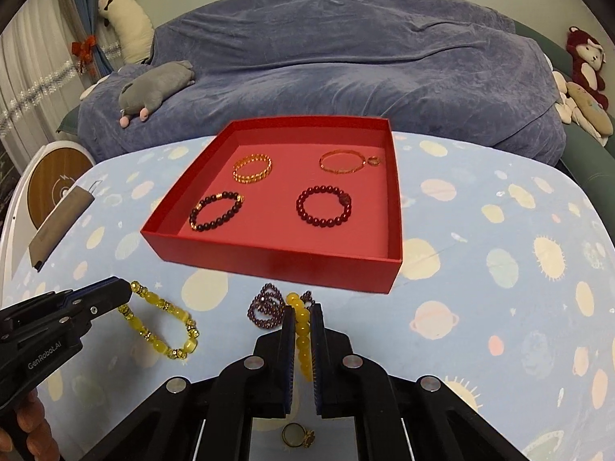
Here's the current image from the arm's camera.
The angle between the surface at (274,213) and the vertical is 89 deg.
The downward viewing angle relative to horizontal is 48 deg.
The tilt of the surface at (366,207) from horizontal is 0 deg.
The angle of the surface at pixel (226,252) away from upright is 1 deg.
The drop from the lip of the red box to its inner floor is 0.049 meters.
